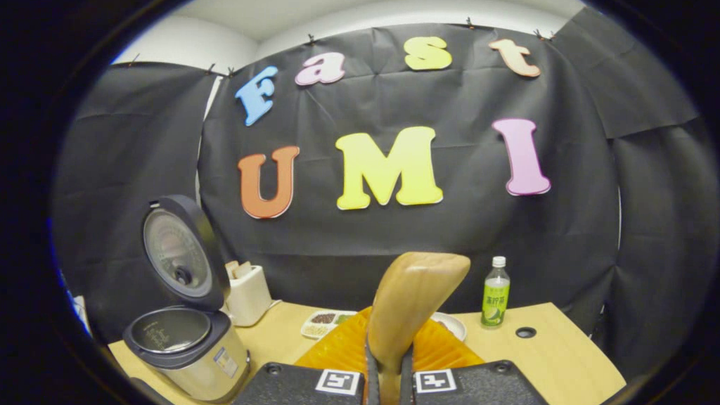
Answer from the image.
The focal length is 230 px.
Question: What is the distance between the camera and the spot at (519, 192)? Use a full sentence.
Answer: The photo places the spot at (519, 192) at a depth of 59.1 cm.

Question: Please tell me the depth of the wooden spoon at (413, 300) as seen from the camera. Use a full sentence.
Answer: The camera is separated from the wooden spoon at (413, 300) by 7.5 cm.

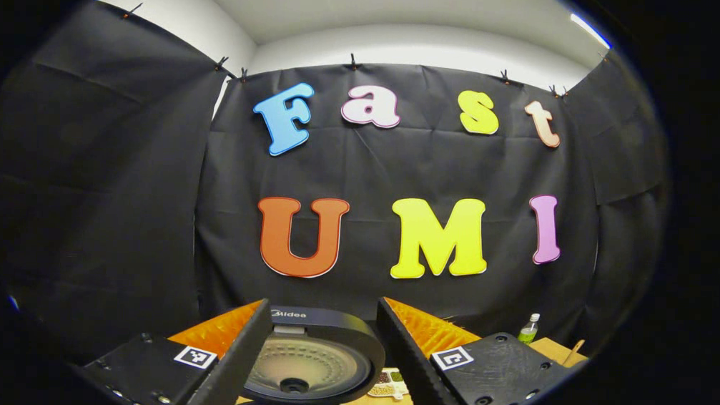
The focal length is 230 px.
Question: What is the distance between the camera and the spot at (191, 242)? Use a full sentence.
Answer: The photo places the spot at (191, 242) at a depth of 62.3 cm.

Question: Please tell me the depth of the spot at (437, 182) as seen from the camera. Use a full sentence.
Answer: The camera is separated from the spot at (437, 182) by 71.4 cm.

